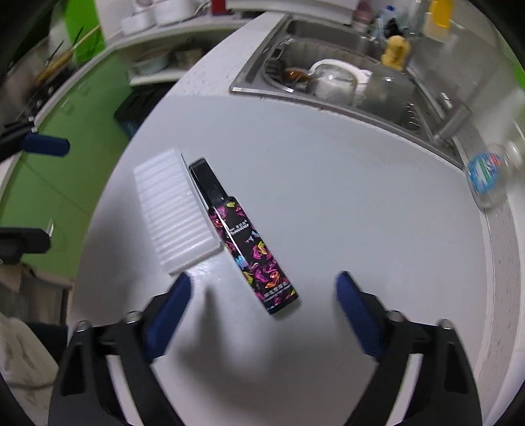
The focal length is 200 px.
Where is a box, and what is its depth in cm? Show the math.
Pixel: (244, 236)
Endpoints: (225, 244), (253, 226)
Apparent span = √((253 − 225)² + (244 − 226)²) = 33 px
Real span ≈ 2.2 cm
Depth = focal length × real span ÷ apparent span = 200 × 2.2 ÷ 33 = 13.3 cm
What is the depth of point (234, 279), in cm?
13.9
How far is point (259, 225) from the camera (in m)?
0.155
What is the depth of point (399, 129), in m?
0.210
